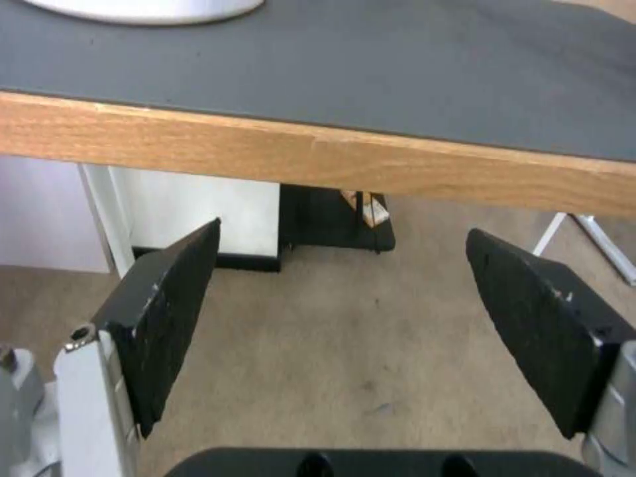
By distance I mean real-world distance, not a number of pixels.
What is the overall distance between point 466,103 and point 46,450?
21.0 cm

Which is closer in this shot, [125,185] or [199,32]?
[199,32]

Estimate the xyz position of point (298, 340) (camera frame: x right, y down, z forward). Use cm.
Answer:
(-5.0, 22.0, 96.7)

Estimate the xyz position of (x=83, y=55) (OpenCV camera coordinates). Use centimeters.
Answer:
(-11.7, -7.1, 16.3)

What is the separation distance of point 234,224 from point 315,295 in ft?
1.032

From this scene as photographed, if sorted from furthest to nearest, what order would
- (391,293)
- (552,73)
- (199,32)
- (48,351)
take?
(391,293) → (48,351) → (552,73) → (199,32)

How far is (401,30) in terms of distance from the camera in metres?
0.259

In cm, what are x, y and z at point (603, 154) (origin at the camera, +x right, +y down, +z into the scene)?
(15.3, -3.5, 16.9)

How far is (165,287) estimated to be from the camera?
9.1 cm

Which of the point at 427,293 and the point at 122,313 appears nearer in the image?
the point at 122,313

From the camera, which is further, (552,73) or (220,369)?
(220,369)

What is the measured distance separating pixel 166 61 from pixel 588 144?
0.750 ft

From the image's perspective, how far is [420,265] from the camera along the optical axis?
3.977 ft

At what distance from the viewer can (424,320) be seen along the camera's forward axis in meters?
1.059

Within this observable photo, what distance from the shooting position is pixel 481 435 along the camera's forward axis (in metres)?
0.849

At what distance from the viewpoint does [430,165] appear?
0.156 metres

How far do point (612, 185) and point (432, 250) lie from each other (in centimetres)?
114.9

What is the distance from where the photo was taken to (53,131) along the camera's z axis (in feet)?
0.462

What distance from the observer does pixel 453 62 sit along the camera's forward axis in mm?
228

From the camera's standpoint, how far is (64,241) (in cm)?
97.6

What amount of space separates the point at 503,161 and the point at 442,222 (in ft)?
4.282

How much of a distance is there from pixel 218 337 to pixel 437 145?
897 millimetres

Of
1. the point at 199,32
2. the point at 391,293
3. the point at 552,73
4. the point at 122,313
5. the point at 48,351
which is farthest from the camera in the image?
the point at 391,293
